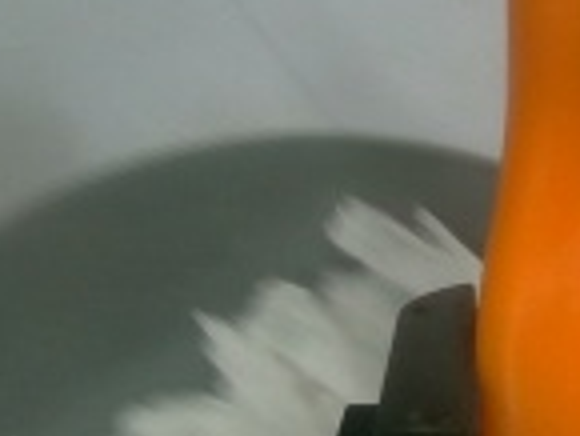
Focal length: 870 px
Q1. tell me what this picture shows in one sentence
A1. a blurry close-up of white, bristle-like tufts over a dark grey surface with a curved edge, with a pale surface behind it and a smooth orange thing and a dark grey part on the right.

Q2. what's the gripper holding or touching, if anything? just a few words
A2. looks like something with white bristle-like tufts

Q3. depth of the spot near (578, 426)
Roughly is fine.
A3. About 8cm

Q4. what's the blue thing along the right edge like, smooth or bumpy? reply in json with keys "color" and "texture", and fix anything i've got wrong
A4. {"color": "orange, not blue", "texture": "smooth"}

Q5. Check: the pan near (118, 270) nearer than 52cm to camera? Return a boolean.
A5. True

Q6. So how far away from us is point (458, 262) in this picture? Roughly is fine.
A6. About 19cm

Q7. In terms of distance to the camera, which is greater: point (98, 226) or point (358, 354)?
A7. Point (98, 226)

